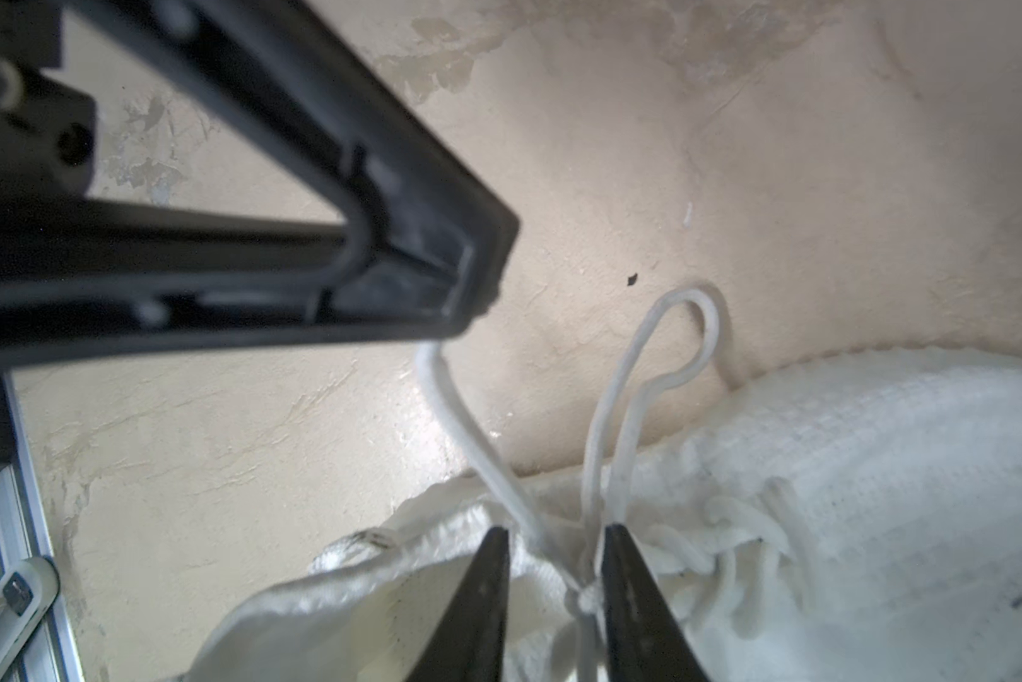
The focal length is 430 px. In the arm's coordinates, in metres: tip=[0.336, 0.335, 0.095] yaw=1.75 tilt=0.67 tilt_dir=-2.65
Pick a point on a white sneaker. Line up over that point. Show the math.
White sneaker: pixel (901, 526)
Where the gripper would land: (597, 484)
Gap right in the image ~ 0.087 m
Gap up in the image ~ -0.001 m
Image right, in the arm's axes = (cos(yaw), sin(yaw)) = (cos(1.75), sin(1.75)) = (-0.178, 0.984)
Image up, in the arm's axes = (-sin(yaw), cos(yaw)) = (-0.984, -0.178)
Move = gap right * image right + gap up * image up = 0.087 * (-0.178, 0.984) + (-0.001) * (-0.984, -0.178) = (-0.015, 0.086) m
Target = tip + move = (0.336, 0.335) + (-0.015, 0.086) = (0.321, 0.421) m
Length of the move = sqrt((-0.015)**2 + 0.086**2) = 0.087 m
Lined up before moving (within 0.02 m)? 0.087 >= 0.02, so no
